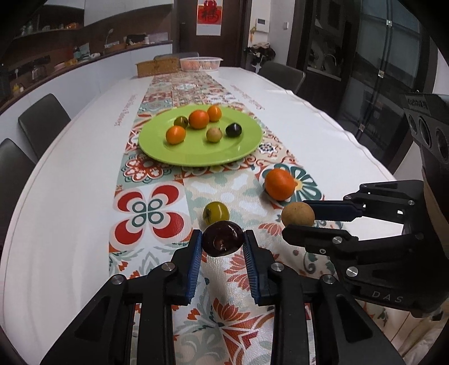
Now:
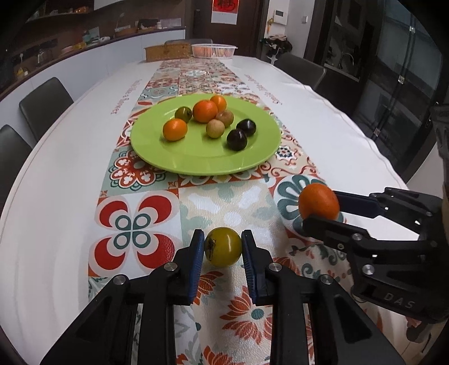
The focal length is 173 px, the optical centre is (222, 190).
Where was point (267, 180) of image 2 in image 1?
[253, 169]
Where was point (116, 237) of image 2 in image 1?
[133, 219]
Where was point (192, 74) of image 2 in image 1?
[183, 88]
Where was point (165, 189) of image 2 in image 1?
[172, 180]
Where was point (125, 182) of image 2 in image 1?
[137, 177]
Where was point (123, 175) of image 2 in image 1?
[135, 172]
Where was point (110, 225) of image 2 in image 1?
[127, 210]
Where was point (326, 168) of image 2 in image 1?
[304, 158]
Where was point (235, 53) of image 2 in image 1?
[220, 65]
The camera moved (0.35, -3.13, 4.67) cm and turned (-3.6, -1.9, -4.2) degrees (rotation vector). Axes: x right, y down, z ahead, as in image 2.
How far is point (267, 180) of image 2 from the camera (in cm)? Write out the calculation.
Match in image 1: (253, 169)
Lens distortion: small
With the camera's turn undone = (253, 169) rotated by (3.6, 1.9, 4.2) degrees = (261, 160)
Parallax in y = 160 - 180 = -20 px
Pixels from centre = 160 - 190 = -30 px
Depth = (focal length × move down - pixels from centre × move ahead) / parallax = (173 × (-3.13) - (-30) × 4.67) / (-20) = (-541.49 - (-140.1)) / (-20) = -401.39 / (-20) = 20.1 cm
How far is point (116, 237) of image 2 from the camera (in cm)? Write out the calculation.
Match in image 1: (133, 219)
Lens distortion: too large to triangulate
Depth ≈ 13.9 cm
